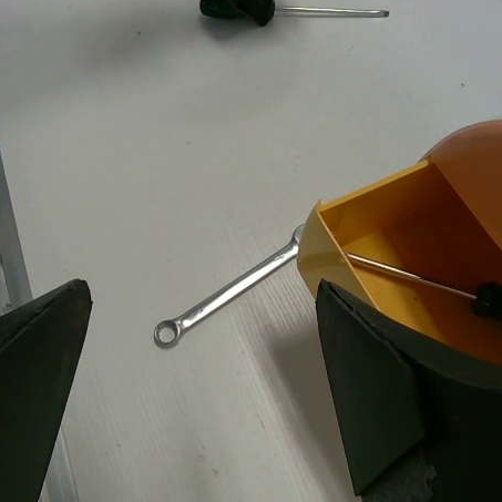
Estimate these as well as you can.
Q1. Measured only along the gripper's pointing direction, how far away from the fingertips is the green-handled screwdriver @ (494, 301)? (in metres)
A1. 0.064 m

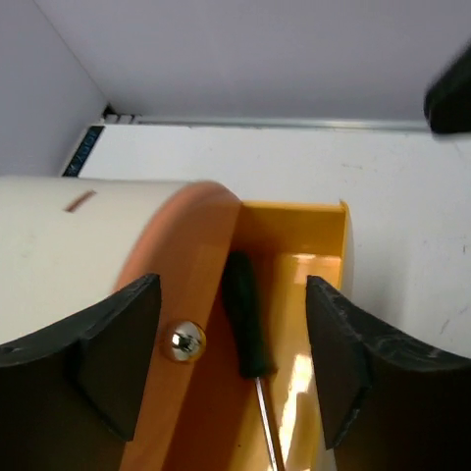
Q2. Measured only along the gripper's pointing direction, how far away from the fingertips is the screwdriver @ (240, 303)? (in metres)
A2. 0.062 m

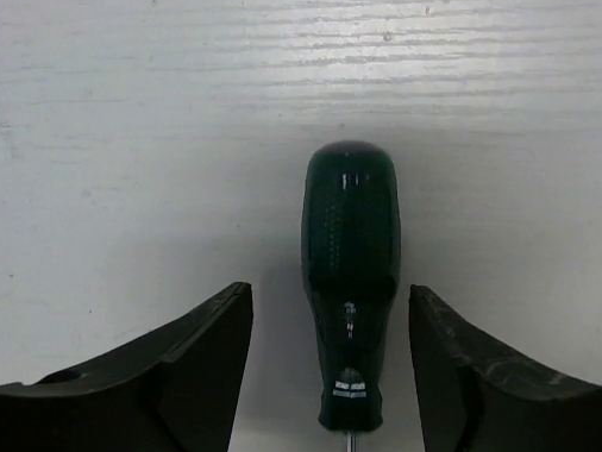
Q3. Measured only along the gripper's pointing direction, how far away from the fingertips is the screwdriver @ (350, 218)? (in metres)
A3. 0.007 m

